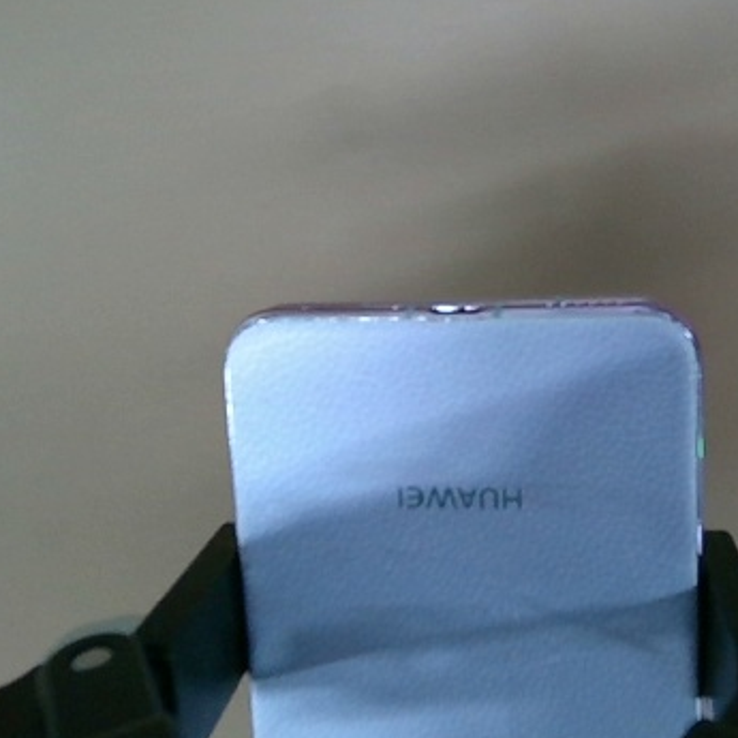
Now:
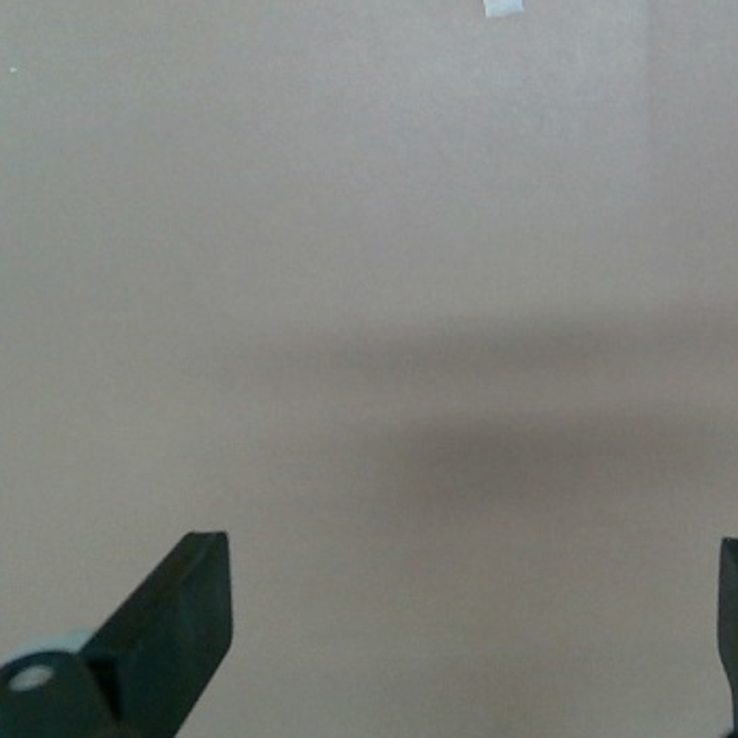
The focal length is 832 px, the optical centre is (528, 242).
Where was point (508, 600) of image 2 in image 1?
out of view
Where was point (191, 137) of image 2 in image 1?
[39, 421]
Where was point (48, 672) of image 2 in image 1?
on the gripper
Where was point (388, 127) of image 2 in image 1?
hidden
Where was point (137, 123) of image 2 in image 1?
out of view
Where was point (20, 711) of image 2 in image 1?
on the gripper
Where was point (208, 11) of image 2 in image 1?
out of view
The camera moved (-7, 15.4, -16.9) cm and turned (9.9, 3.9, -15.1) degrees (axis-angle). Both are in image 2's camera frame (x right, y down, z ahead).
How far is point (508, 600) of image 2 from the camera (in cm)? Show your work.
Match in image 1: out of view, so can't triangulate
Depth by eye ≈ 57.4 cm
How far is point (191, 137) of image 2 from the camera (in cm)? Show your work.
Match in image 1: (39, 421)
Lens distortion: small
Corrected for the turn = (39, 421) rotated by (-9.9, -3.9, 15.1) degrees = (-115, 432)
Shift in x = -115 − 191 = -306 px
Pixels from centre = -115 − 528 = -643 px
Depth = (focal length × move right − pixels from centre × move ahead) ÷ shift = (832 × (-7) − (-643) × (-16.9)) ÷ (-306) = (-5824 − 10866.7) ÷ (-306) = -16690.7 ÷ (-306) = 54.5 cm
